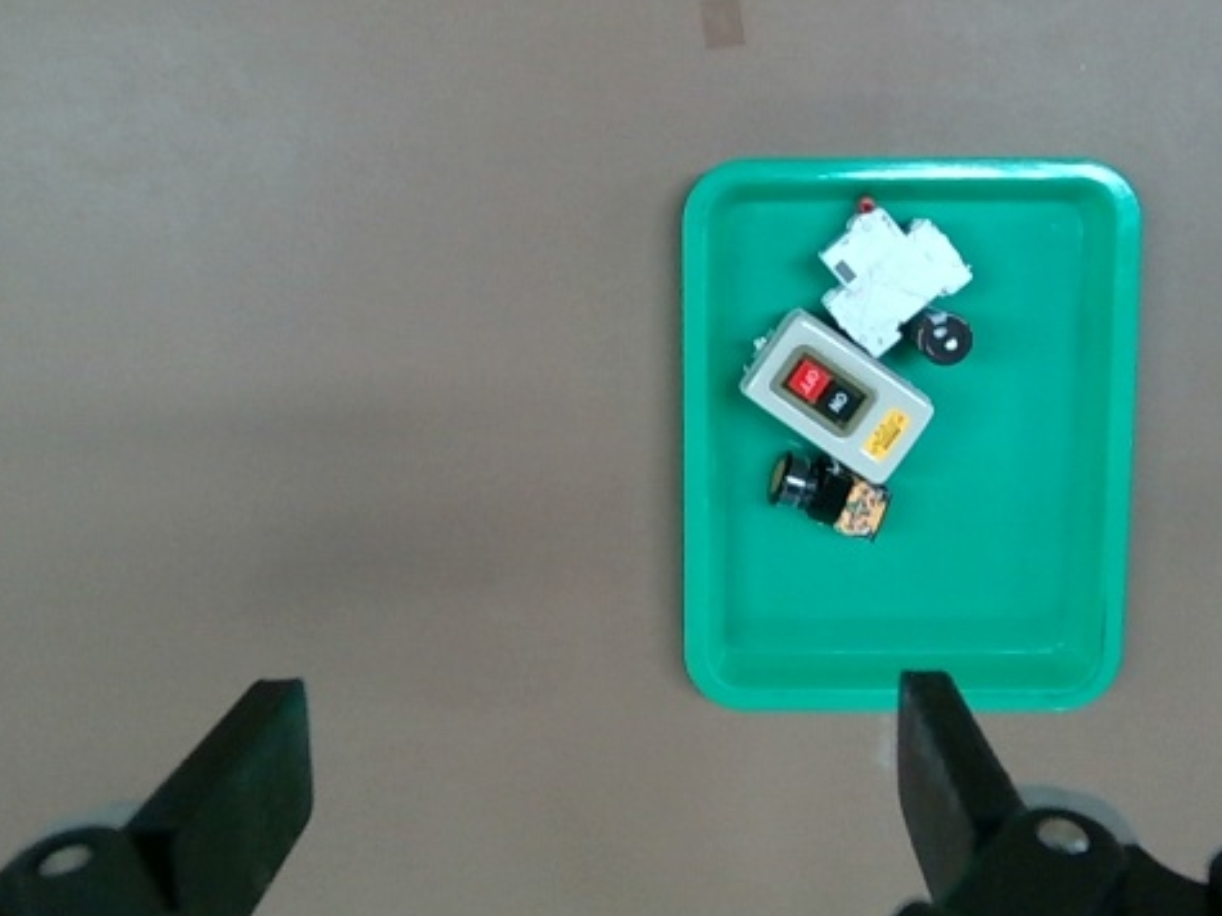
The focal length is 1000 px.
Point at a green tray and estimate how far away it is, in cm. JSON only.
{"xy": [991, 577], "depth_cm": 61.3}
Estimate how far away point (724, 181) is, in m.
0.570
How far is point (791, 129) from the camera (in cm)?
59.0
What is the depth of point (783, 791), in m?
0.633
